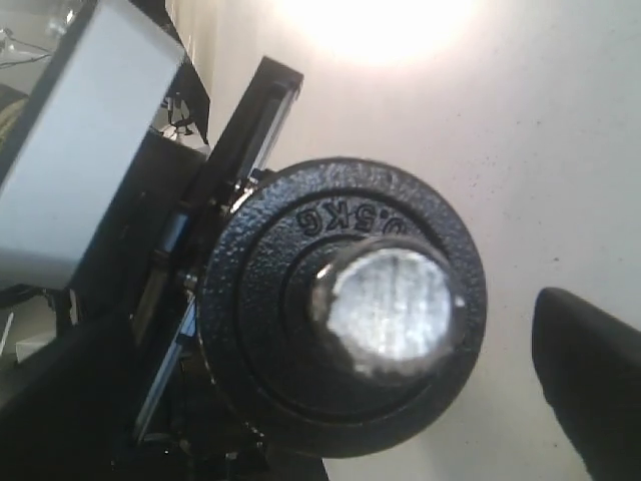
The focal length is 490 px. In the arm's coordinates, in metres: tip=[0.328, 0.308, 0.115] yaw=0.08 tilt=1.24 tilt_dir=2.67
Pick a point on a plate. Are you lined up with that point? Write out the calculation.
Plate: at (270, 281)
Spot straight below the gripper: (634, 347)
Gap right in the picture ≈ 0.013 m, after correcting for the viewing angle (in raw pixels, the point is left of the landing spot)
Gap up in the picture ≈ 0.017 m
Picture right, in the arm's axes = (cos(yaw), sin(yaw)) = (cos(0.08), sin(0.08)) = (0.997, 0.080)
Picture up, in the arm's axes = (-sin(yaw), cos(yaw)) = (-0.080, 0.997)
Move = gap right * picture right + gap up * picture up = 0.013 * (0.997, 0.080) + 0.017 * (-0.080, 0.997) = (0.012, 0.018) m
New position = tip + move = (0.328, 0.308) + (0.012, 0.018) = (0.340, 0.326) m
Length of the move = sqrt(0.012^2 + 0.018^2) = 0.022 m
Lined up (within 0.02 m)? 0.022 >= 0.02, so no
